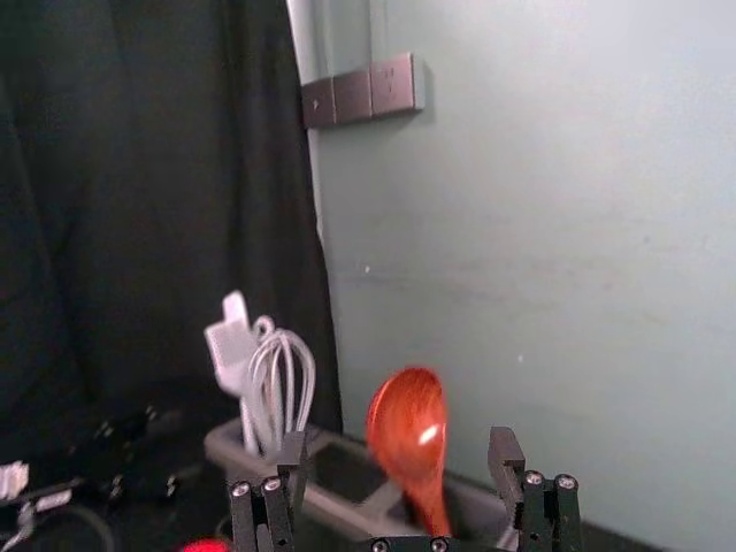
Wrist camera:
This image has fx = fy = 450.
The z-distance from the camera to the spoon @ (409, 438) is 26.3cm.
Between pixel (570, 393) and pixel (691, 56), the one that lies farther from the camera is pixel (570, 393).
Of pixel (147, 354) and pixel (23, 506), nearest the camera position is pixel (23, 506).
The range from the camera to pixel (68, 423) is 72.0cm.
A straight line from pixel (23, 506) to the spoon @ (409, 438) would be 32.0cm long.
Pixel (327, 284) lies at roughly 100.1cm from the camera.
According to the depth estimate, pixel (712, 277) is 59.4cm from the camera.
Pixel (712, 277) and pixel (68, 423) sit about 97.4cm from each other.
